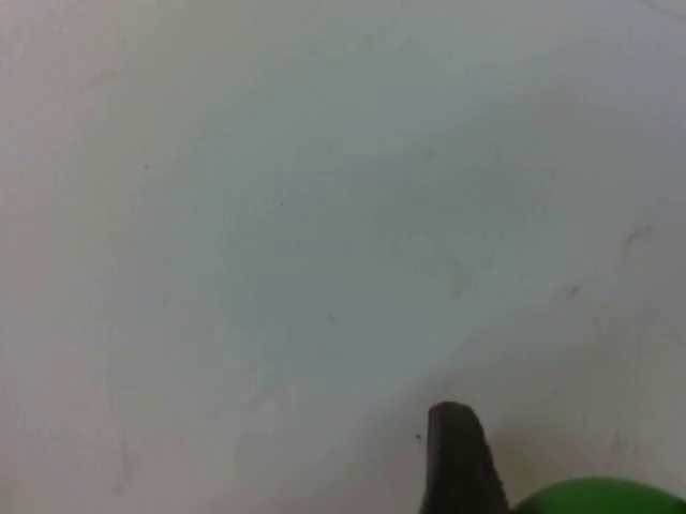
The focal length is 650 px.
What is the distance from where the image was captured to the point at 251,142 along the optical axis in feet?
0.555

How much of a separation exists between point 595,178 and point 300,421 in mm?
94

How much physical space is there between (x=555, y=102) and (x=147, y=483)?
0.137 meters

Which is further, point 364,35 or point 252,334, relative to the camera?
point 364,35

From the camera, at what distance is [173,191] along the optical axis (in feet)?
0.540

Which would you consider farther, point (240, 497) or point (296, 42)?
point (296, 42)

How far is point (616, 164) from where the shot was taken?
0.546ft

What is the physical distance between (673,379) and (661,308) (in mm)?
17

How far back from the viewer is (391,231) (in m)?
0.160

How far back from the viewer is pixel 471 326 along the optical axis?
15.2 centimetres

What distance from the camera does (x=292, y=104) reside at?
17.3 cm

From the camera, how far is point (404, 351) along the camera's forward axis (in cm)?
15.0

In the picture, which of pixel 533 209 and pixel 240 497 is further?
pixel 533 209

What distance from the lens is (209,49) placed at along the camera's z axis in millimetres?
180

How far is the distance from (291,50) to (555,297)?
0.314ft

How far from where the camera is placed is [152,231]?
0.161m

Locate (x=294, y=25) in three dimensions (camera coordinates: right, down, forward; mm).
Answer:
(-13, -70, 182)

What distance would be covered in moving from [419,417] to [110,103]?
113mm

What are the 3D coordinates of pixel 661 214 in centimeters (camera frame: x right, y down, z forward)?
(7.8, -1.5, 16.1)

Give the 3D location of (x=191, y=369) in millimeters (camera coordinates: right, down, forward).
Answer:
(-34, 21, 149)

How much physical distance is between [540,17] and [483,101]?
32 millimetres
